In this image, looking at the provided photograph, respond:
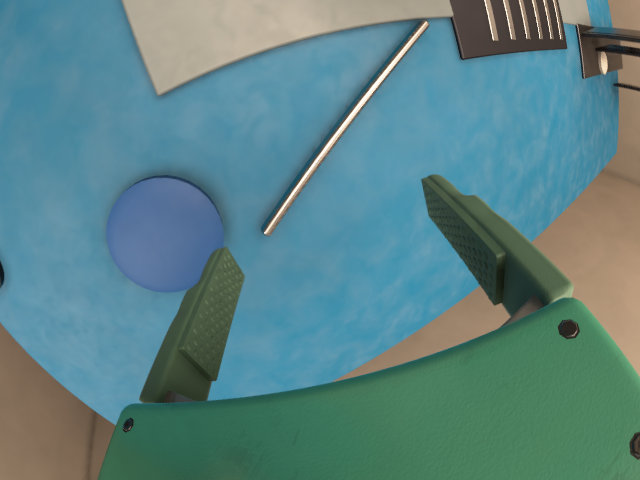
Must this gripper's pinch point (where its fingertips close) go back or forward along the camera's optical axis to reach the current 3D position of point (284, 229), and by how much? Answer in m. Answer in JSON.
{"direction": "forward", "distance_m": 0.135}

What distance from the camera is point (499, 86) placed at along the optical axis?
12.10 inches

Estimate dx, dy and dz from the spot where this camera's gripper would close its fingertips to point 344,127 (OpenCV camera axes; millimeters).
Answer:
(19, -96, 100)

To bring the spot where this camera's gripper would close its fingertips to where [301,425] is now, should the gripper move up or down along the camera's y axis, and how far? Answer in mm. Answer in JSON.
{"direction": "down", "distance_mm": 35}

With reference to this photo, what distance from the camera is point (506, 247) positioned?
73mm

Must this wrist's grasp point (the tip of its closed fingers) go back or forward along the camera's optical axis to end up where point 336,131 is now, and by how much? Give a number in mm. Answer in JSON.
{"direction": "forward", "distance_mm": 99}

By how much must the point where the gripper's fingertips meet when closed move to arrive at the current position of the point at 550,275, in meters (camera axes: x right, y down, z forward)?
(0.056, 0.014, -0.089)

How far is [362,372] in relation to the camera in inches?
35.88

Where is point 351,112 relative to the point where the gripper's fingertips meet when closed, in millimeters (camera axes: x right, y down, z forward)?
(25, -110, 96)

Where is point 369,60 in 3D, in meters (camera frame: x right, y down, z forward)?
(0.048, -0.173, 0.239)

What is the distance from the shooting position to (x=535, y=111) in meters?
0.354

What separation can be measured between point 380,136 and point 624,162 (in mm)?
2088

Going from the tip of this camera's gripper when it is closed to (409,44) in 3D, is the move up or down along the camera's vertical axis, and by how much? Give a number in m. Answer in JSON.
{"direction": "up", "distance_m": 0.188}

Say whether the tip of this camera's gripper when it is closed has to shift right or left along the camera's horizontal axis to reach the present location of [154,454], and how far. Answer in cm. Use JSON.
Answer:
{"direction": "left", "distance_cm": 3.7}

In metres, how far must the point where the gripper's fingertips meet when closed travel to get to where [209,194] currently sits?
0.142

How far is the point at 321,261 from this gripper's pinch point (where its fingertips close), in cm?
16.8

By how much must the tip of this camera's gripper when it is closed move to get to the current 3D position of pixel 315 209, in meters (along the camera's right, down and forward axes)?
(-0.008, -0.026, 0.138)

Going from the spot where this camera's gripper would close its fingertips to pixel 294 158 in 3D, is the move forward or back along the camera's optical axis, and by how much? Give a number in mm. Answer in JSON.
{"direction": "forward", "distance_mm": 109}

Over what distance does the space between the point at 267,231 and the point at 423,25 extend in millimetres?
264

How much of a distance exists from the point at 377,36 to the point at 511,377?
0.297 m
